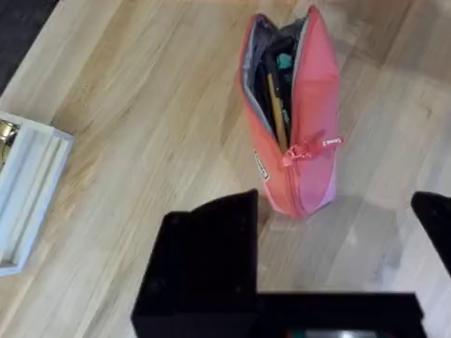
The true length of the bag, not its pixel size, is 21.9 cm.
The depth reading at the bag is 34.9 cm.
